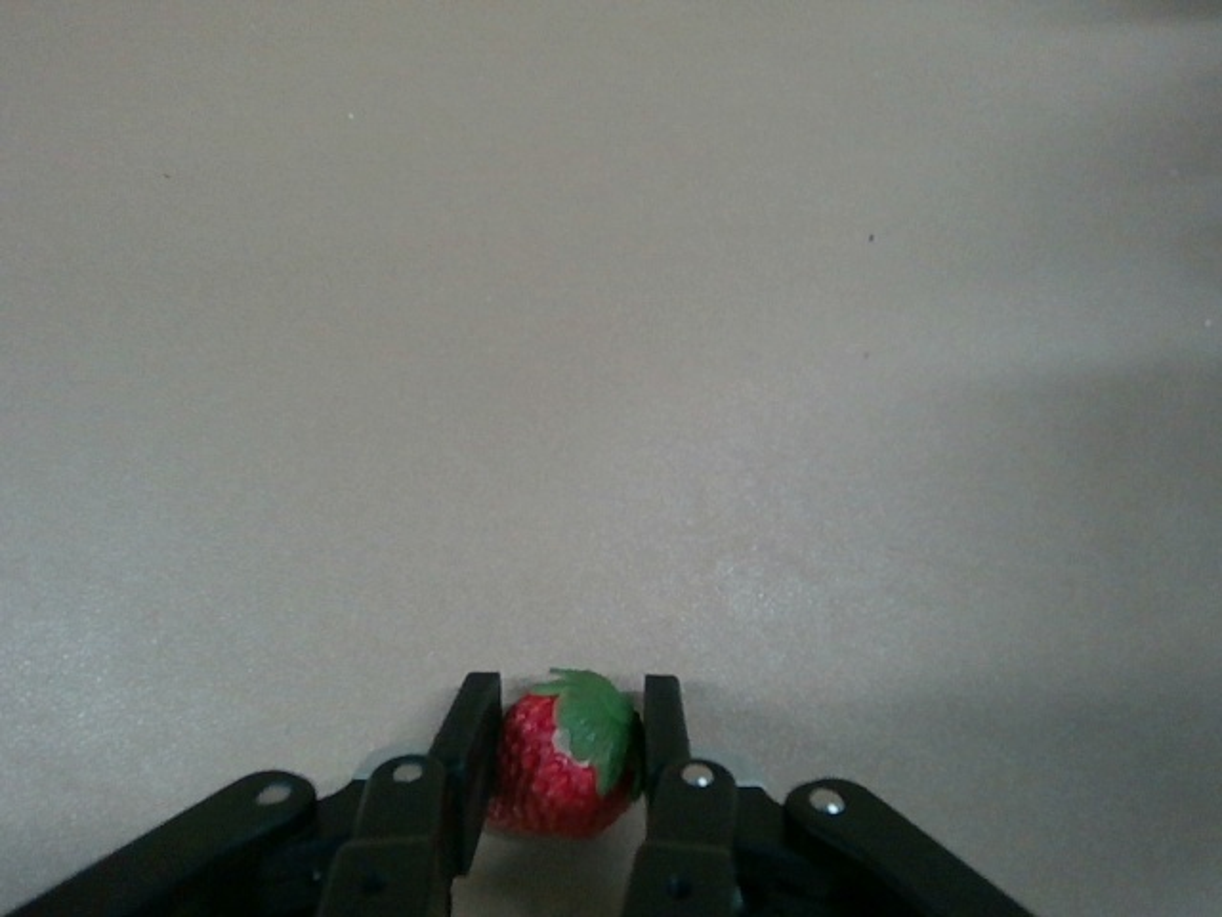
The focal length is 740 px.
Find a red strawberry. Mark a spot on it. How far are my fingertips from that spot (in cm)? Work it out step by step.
Where the fingertips would meet: at (570, 746), depth ~ 16.4 cm
Red strawberry: at (569, 744), depth ~ 13.5 cm
Ahead = object depth - fingertip depth = 13.5 - 16.4 = -2.9 cm
Right of the fingertips ~ 0.2 cm
Down from the fingertips ~ -1.2 cm
Total distance = sqrt(ahead**2 + right**2 + down**2) = sqrt((-2.9)**2 + 0.2**2 + (-1.2)**2) = 3.1 cm
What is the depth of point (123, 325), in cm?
18.3
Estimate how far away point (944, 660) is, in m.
0.174
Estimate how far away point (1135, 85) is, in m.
0.243
